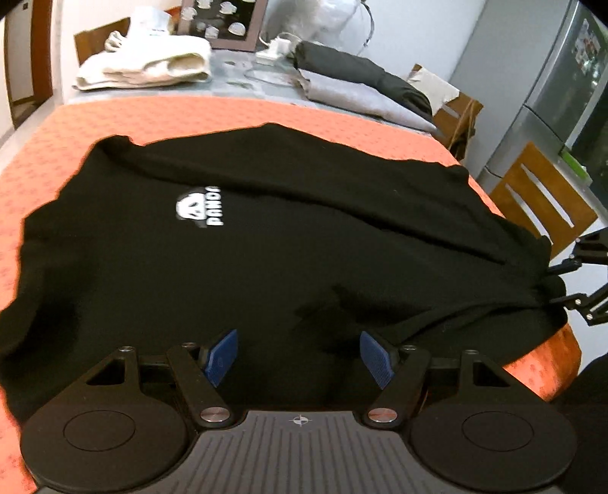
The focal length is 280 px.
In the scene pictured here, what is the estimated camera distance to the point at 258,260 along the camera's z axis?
209 mm

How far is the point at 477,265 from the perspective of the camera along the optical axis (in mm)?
281

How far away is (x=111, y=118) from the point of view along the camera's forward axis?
306mm

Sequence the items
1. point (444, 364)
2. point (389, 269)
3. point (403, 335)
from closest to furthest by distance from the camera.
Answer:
point (444, 364)
point (403, 335)
point (389, 269)

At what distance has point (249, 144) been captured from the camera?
28.6 centimetres

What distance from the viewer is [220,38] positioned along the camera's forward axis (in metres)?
0.683

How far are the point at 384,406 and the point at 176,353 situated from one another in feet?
0.227

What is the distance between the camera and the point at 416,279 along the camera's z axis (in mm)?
237

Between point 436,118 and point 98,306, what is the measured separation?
1.321m

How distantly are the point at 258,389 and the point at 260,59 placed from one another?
80.7 centimetres

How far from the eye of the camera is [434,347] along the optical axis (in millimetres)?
185

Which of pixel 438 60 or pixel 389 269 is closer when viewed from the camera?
pixel 389 269

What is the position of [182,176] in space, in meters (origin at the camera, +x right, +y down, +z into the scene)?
(-0.110, -0.080, 0.243)

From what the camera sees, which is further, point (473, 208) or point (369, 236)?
point (473, 208)

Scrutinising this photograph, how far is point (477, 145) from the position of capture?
1.111 m

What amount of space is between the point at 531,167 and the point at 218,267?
120.2 cm

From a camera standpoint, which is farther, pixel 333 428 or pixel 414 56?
pixel 414 56

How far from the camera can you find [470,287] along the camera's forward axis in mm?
253

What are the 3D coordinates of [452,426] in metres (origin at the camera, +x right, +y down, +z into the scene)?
(0.035, 0.038, 0.051)

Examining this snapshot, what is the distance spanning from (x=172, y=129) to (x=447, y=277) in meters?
0.366

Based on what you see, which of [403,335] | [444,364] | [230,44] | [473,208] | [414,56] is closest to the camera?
[444,364]

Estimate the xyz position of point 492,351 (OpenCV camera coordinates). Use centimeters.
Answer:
(16.6, 7.6, 19.6)

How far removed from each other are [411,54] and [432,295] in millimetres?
1371
